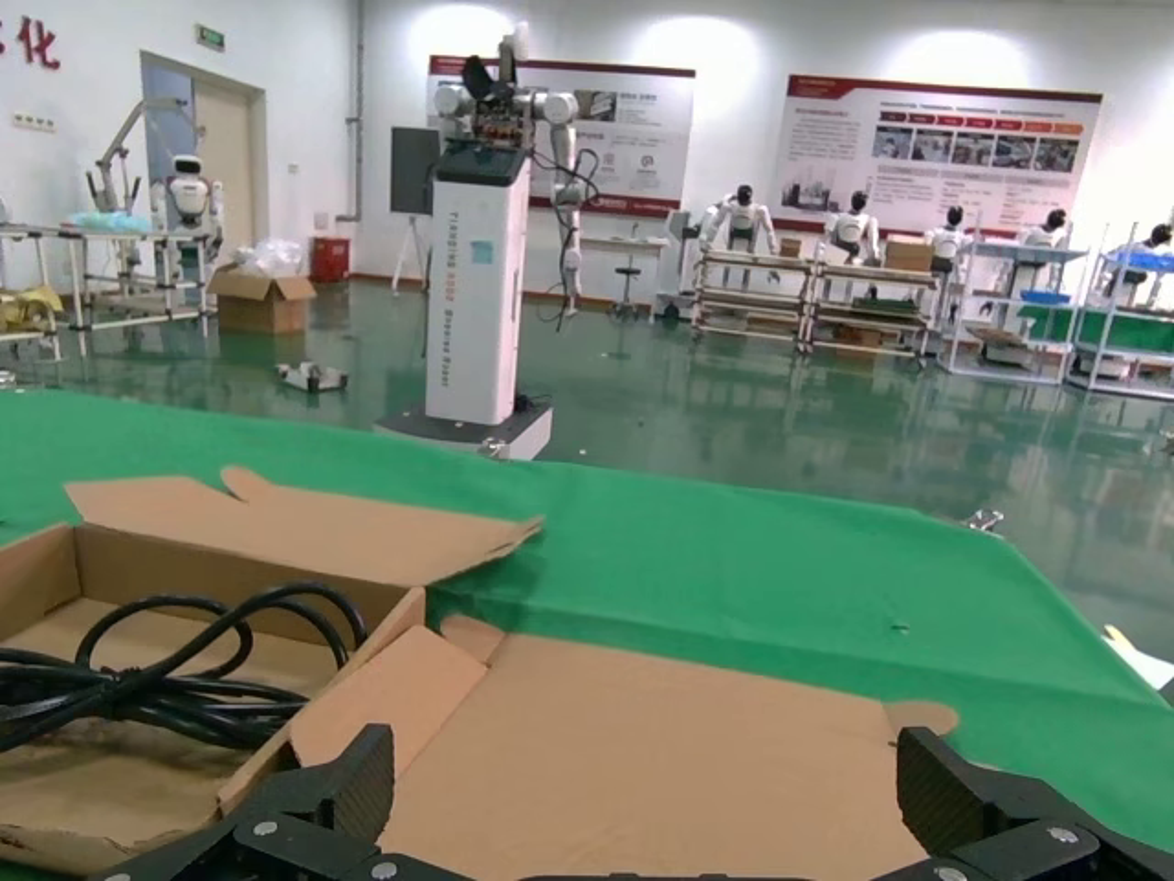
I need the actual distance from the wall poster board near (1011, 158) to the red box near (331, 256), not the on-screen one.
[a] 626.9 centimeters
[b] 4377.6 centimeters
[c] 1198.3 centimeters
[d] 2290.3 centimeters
a
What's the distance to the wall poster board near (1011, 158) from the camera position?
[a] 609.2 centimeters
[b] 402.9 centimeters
a
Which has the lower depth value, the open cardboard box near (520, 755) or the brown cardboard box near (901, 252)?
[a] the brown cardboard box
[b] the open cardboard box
b
